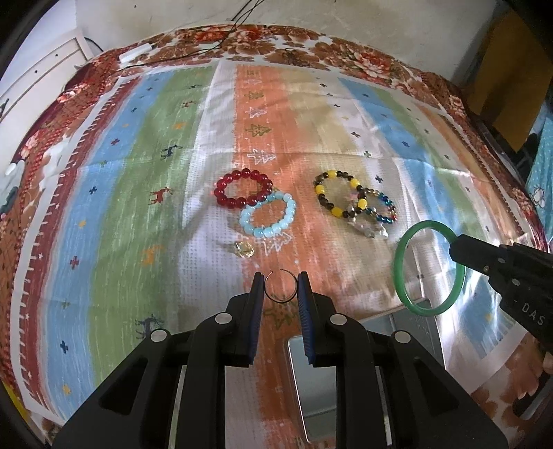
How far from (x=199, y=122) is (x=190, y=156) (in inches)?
3.81

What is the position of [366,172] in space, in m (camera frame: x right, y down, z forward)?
(0.143, -0.093, 0.325)

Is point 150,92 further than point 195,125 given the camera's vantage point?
Yes

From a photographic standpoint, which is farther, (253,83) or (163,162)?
(253,83)

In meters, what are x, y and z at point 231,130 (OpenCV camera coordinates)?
(-0.083, -0.166, 0.328)

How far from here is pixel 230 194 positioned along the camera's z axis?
0.867 feet

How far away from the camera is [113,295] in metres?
0.172

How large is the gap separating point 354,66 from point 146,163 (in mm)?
820

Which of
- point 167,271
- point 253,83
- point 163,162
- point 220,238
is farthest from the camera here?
point 253,83

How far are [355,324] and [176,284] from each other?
185mm

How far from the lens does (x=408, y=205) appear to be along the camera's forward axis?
30.7cm

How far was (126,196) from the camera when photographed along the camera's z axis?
9.23 inches

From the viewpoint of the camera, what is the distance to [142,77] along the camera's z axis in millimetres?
413

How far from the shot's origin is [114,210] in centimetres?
22.1

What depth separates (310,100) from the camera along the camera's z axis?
0.419 metres

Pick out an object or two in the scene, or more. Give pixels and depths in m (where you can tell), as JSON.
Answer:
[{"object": "multicolour bead bracelet", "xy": [389, 207]}, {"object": "light blue bead bracelet", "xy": [290, 214]}, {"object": "red bead bracelet", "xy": [221, 192]}, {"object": "small gold trinket", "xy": [244, 249], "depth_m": 0.231}, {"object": "yellow-and-dark bead bracelet", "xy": [320, 189]}, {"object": "thin dark ring", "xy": [280, 302]}]

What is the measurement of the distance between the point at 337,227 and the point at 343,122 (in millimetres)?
261

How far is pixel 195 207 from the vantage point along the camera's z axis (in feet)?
0.801
